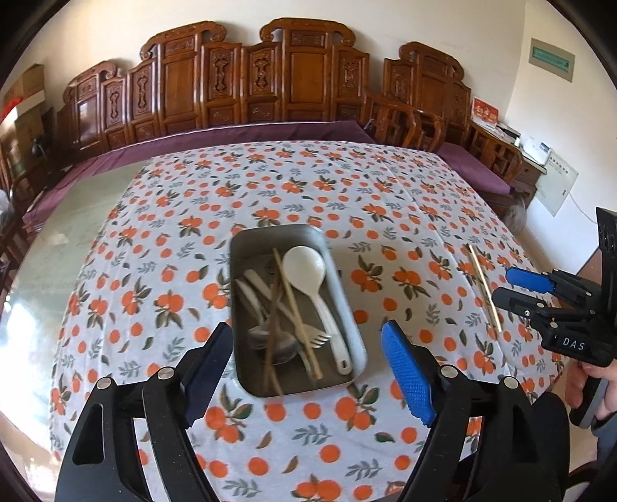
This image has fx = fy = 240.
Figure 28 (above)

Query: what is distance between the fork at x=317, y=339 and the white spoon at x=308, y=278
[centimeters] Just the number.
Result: 8.2
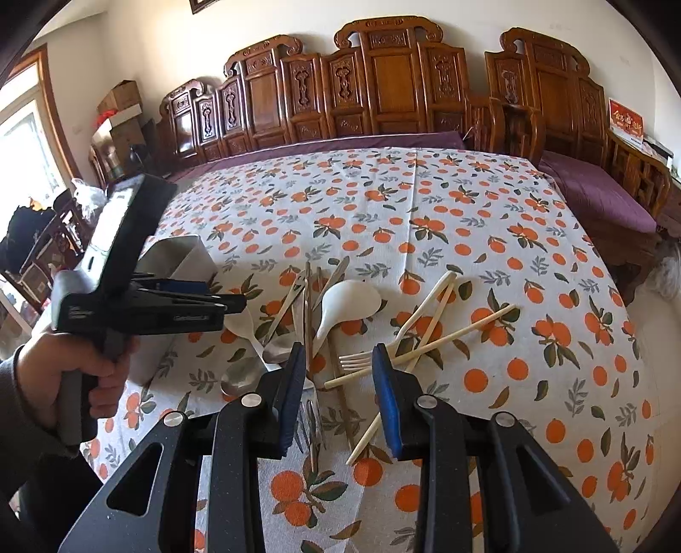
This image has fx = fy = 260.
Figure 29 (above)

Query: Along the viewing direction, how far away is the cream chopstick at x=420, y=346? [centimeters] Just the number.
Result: 21.0
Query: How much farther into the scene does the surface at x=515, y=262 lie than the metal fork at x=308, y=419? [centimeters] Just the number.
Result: 7.2
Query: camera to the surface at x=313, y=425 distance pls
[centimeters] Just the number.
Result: 18.1
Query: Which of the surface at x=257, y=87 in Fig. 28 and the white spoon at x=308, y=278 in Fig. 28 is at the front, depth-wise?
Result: white spoon at x=308, y=278 in Fig. 28
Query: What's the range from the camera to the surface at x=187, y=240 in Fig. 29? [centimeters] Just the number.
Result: 33.2
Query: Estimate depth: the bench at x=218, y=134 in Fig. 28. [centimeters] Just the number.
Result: 96.8
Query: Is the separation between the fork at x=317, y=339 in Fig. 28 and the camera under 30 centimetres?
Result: yes
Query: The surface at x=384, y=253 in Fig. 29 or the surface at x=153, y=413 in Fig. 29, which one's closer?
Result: surface at x=153, y=413 in Fig. 29
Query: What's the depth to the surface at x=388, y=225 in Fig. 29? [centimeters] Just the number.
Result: 34.4
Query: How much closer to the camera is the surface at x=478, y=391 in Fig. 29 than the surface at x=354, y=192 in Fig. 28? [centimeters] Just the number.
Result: 30.6
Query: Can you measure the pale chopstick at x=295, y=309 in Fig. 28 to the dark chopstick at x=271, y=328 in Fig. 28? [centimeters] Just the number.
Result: 4.5
